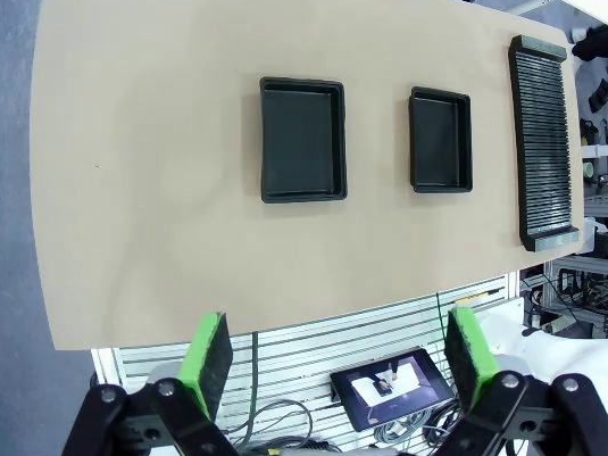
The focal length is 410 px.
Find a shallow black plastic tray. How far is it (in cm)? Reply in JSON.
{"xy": [304, 110], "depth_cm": 65.3}
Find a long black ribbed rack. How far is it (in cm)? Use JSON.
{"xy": [535, 59], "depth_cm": 85.2}
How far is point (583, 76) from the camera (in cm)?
242.8
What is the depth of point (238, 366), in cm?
74.6
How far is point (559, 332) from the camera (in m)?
2.168
